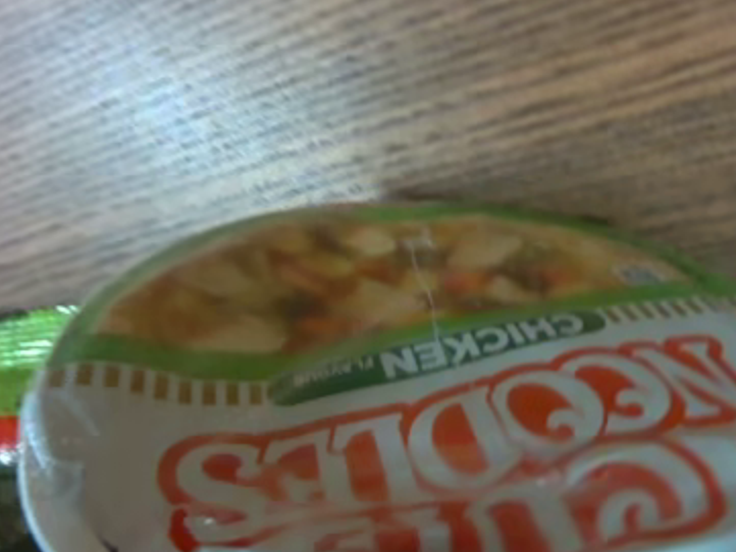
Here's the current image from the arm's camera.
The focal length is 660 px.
Question: Quick one: depth of pixel 516,23? [millimetres]
Answer: 119 millimetres

Question: Quick one: depth of pixel 429,174? [millimetres]
Answer: 133 millimetres

Question: Quick one: depth of pixel 290,7? [millimetres]
Answer: 136 millimetres

Question: Quick one: depth of pixel 665,512? [millimetres]
Answer: 63 millimetres

